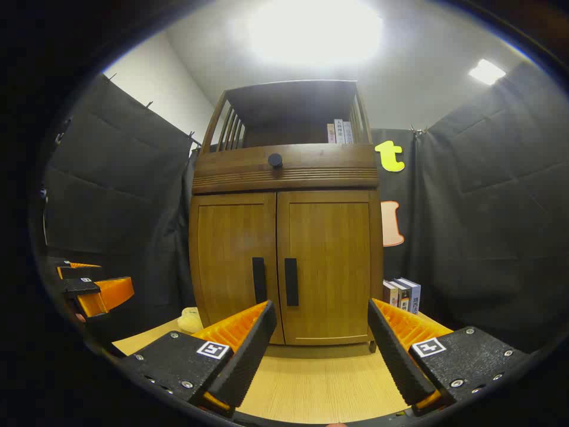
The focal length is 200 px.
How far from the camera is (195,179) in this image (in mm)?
571

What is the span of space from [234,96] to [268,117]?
242 mm

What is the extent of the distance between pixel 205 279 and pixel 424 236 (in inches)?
47.99

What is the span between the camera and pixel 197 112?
165.4 cm

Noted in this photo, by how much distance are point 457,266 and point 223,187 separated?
109.7cm

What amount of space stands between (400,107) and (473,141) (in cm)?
101.9

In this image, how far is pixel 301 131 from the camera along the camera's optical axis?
91.8 centimetres

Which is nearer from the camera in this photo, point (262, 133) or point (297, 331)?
point (297, 331)

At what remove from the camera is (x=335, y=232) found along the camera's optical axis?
0.486 metres

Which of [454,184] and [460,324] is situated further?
[454,184]

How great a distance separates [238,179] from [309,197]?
219mm

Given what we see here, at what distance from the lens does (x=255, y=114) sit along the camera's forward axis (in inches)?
34.58

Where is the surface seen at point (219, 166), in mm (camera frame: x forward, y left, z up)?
(568, 211, 165)

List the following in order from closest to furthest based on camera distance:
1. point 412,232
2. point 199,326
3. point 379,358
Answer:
point 379,358 → point 199,326 → point 412,232

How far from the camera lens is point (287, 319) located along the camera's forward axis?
473 mm

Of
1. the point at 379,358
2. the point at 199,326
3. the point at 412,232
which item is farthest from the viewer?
the point at 412,232

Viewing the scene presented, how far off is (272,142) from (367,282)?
86.3 centimetres

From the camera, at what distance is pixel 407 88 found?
1178 mm

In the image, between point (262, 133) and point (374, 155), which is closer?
point (374, 155)

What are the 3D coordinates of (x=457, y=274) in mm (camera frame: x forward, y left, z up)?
(598, -833, -349)

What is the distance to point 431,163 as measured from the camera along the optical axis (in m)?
0.947

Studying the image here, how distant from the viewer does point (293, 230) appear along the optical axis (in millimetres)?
505

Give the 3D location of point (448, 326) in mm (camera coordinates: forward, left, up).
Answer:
(528, -795, -672)
